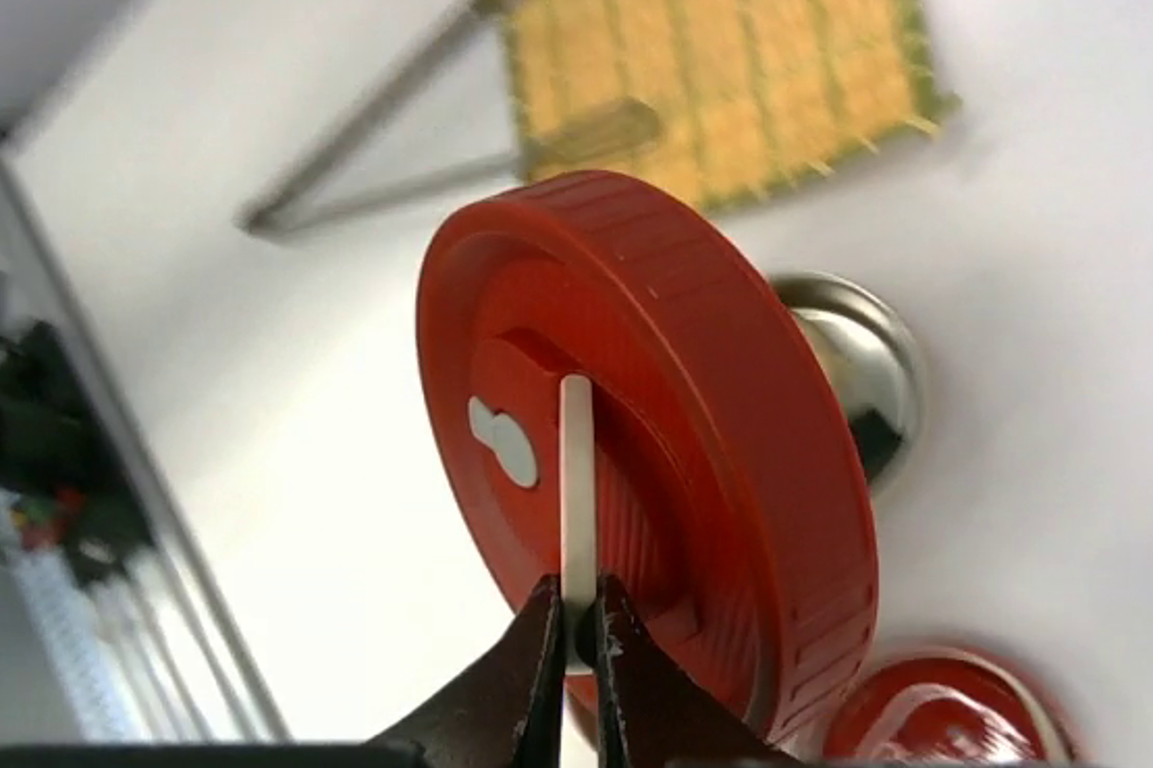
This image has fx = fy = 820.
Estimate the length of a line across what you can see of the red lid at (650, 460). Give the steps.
True size ≈ 9.6 cm
Edges: (516, 191), (786, 732)
Size in pixels = √((786 − 516)² + (732 − 191)²) = 605 px
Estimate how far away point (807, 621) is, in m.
0.118
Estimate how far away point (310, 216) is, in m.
0.506
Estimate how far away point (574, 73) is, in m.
0.445
